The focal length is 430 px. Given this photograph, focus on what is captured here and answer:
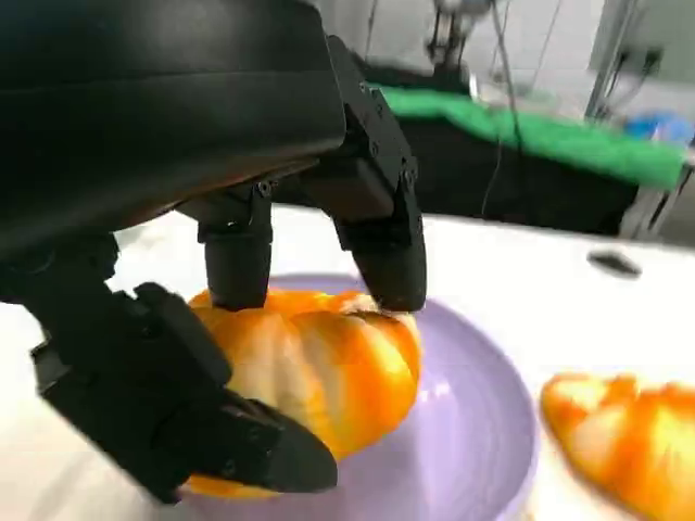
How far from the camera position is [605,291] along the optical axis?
421 millimetres

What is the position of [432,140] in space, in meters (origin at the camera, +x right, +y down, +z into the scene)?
(0.139, -0.214, 0.748)

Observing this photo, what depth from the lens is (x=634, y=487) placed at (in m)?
0.20

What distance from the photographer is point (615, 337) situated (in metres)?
0.35

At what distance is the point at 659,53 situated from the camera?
1.16m

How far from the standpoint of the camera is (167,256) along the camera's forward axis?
0.36 meters

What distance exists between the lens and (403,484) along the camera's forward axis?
0.20 meters

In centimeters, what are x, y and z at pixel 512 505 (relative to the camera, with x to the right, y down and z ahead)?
(6.3, 9.8, 16.9)

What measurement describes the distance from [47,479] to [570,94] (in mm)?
2333

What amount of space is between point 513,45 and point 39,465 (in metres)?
2.23

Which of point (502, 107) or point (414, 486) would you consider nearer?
point (414, 486)

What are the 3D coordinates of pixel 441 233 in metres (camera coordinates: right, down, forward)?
(0.103, -0.033, 0.504)

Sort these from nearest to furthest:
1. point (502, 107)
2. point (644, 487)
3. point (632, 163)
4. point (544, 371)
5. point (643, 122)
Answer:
point (644, 487) → point (544, 371) → point (632, 163) → point (502, 107) → point (643, 122)

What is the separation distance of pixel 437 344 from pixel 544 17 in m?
2.14

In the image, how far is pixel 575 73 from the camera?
1.97 meters

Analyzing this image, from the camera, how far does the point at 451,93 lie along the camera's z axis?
3.484 ft

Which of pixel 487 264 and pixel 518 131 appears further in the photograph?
pixel 518 131

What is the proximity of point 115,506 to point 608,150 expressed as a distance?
2.795 ft

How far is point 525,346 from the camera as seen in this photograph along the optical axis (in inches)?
12.48

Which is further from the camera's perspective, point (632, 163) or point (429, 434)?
point (632, 163)

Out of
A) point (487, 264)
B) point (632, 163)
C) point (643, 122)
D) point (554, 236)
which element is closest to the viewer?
point (487, 264)

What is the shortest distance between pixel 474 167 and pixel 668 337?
472mm

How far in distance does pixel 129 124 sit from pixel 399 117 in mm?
725
